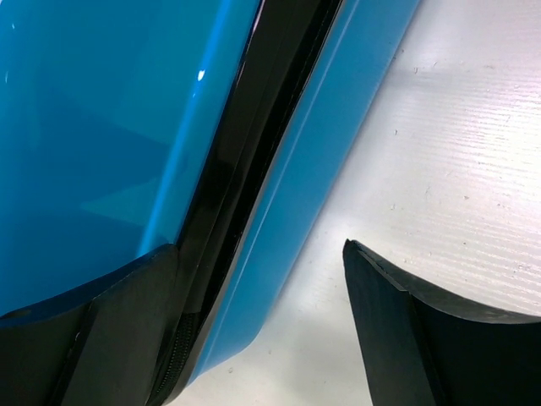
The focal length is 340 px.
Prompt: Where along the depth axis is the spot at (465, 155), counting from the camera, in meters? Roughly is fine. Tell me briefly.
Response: The camera sees the spot at (465, 155) at a depth of 0.21 m.

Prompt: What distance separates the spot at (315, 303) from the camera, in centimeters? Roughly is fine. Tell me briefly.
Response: From where the picture was taken, the spot at (315, 303) is about 26 cm away.

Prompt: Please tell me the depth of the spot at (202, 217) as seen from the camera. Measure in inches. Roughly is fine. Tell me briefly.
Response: Seen from the camera, the spot at (202, 217) lies at a depth of 6 in.

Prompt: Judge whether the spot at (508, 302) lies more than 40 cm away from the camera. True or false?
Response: False

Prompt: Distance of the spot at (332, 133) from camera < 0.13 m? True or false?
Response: False

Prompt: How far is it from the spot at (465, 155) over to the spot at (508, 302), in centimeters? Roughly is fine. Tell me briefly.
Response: The real-world distance between the spot at (465, 155) and the spot at (508, 302) is approximately 9 cm.

